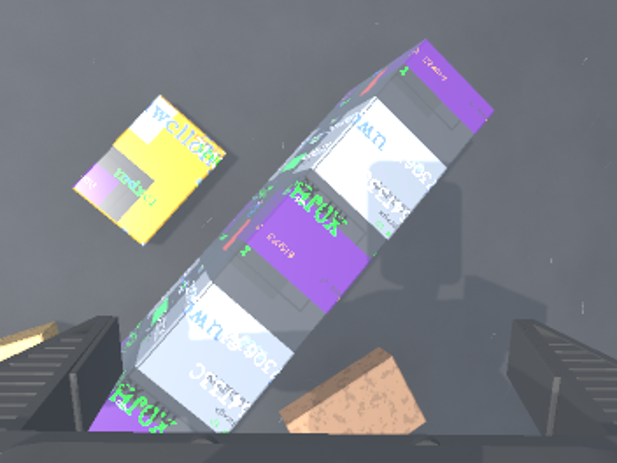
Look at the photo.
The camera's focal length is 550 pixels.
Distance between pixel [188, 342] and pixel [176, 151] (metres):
0.100 m
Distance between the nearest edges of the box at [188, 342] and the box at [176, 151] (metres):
0.024 m
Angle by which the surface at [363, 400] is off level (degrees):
0°
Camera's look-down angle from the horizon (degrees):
76°
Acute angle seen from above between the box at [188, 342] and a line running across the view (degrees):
48°
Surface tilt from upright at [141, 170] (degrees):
90°
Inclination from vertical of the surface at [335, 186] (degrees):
90°
